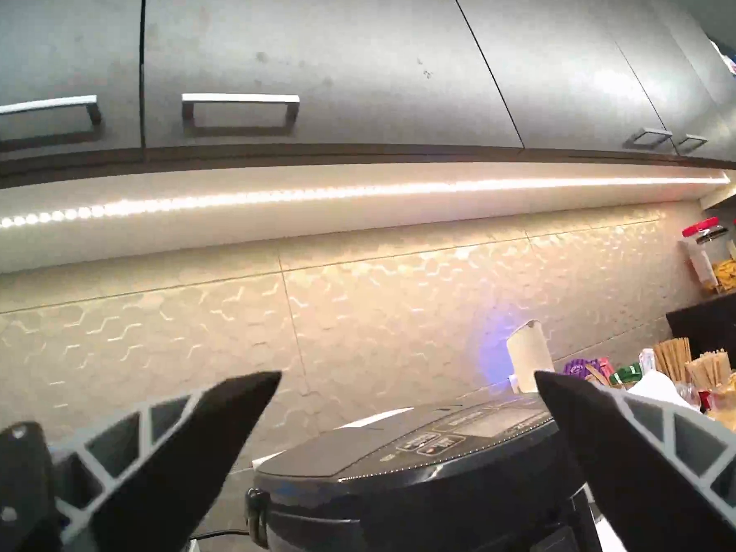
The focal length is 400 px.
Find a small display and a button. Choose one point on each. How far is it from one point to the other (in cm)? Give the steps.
Small display: pixel (503, 419), depth ≈ 21.8 cm
Button: pixel (441, 444), depth ≈ 20.2 cm
Gap across the image ≈ 3.7 cm
Depth gap = 21.8 - 20.2 = 1.6 cm
Distance = sqrt(gap across the image^2 + depth gap^2) = sqrt(3.7^2 + 1.6^2) = 4.0 cm
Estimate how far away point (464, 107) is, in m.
0.522
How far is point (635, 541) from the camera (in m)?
0.069
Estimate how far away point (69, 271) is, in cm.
55.5
